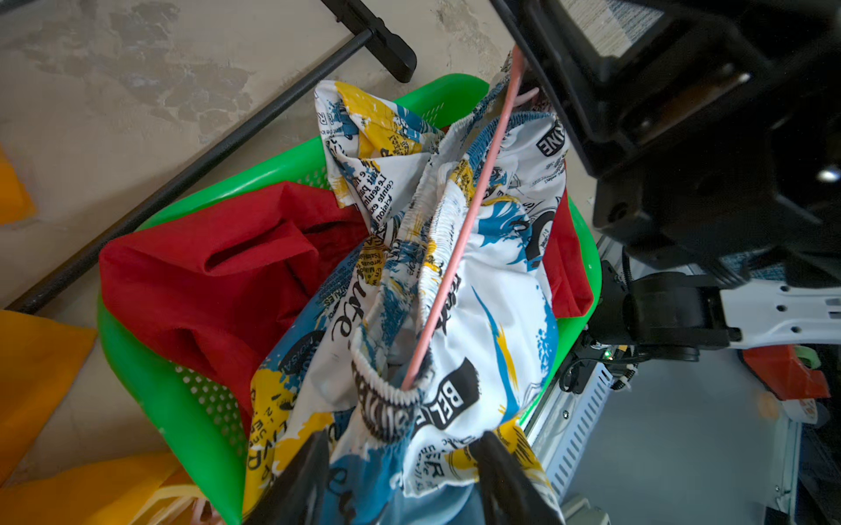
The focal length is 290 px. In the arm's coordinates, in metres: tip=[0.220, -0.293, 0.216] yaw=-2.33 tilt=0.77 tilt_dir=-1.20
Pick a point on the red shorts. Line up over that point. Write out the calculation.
Red shorts: pixel (214, 272)
Spot straight below the gripper: (326, 358)
Error right in the image ≈ -0.076 m
Error up in the image ≈ 0.055 m
Image right, in the arm's axes = (cos(yaw), sin(yaw)) = (cos(-2.33), sin(-2.33)) = (-0.688, -0.725)
Image up, in the arm's axes = (-sin(yaw), cos(yaw)) = (0.725, -0.688)
Move = error right * image right + error up * image up = -0.076 * (-0.688, -0.725) + 0.055 * (0.725, -0.688) = (0.092, 0.017) m
New position = tip + move = (0.220, -0.293) + (0.092, 0.017) = (0.312, -0.276) m
Distance to move = sqrt(0.092^2 + 0.017^2) = 0.094 m
Already lined up (within 0.02 m)? 0.094 >= 0.02, so no
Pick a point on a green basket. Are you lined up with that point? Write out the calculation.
Green basket: pixel (182, 376)
Spot straight below the gripper: (326, 358)
Error right in the image ≈ -0.090 m
Error up in the image ≈ 0.002 m
Image right, in the arm's axes = (cos(yaw), sin(yaw)) = (cos(-2.33), sin(-2.33)) = (-0.688, -0.725)
Image up, in the arm's axes = (-sin(yaw), cos(yaw)) = (0.725, -0.688)
Move = error right * image right + error up * image up = -0.090 * (-0.688, -0.725) + 0.002 * (0.725, -0.688) = (0.063, 0.064) m
New position = tip + move = (0.220, -0.293) + (0.063, 0.064) = (0.283, -0.229) m
Distance to move = sqrt(0.063^2 + 0.064^2) = 0.090 m
Lined up (within 0.02 m)? 0.090 >= 0.02, so no
